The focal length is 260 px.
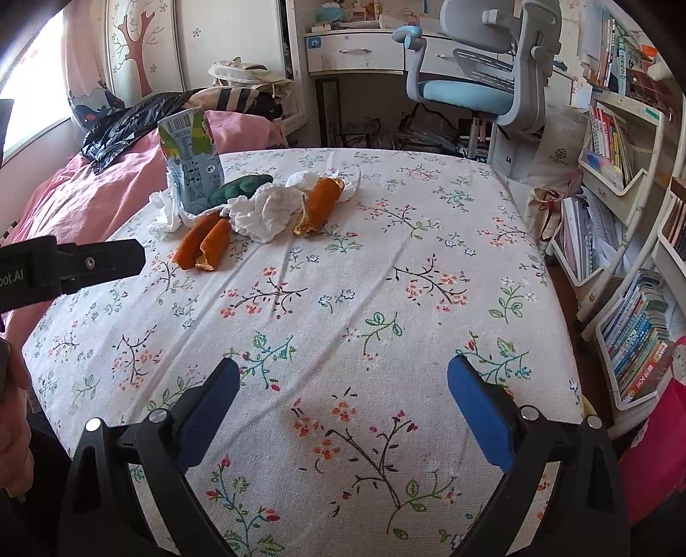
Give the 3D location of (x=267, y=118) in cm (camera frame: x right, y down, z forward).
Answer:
(-26.5, -59.9, 76.3)

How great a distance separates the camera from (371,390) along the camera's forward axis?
0.120 m

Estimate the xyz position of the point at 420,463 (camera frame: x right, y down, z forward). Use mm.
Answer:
(33, 74, 91)

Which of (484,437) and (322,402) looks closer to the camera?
(484,437)

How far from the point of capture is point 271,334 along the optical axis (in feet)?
0.485

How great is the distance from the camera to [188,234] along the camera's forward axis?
0.661 feet

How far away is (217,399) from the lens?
87mm

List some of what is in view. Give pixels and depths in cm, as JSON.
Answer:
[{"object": "grey-blue desk chair", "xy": [480, 82], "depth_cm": 47.1}, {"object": "green wrapper", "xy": [240, 187], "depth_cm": 22.3}, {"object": "upright drink carton", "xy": [192, 159], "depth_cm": 21.7}]

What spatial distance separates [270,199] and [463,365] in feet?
0.630

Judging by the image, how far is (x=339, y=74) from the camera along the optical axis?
85.6 centimetres

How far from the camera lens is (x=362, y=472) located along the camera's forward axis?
0.298 feet

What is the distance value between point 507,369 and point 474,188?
0.755 feet

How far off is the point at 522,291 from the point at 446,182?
18.0 centimetres

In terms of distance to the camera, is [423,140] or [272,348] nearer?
[272,348]

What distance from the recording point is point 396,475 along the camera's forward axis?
3.49 inches

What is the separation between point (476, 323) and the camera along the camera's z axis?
5.55 inches

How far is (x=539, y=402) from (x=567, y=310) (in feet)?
2.680

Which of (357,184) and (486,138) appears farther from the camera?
(486,138)
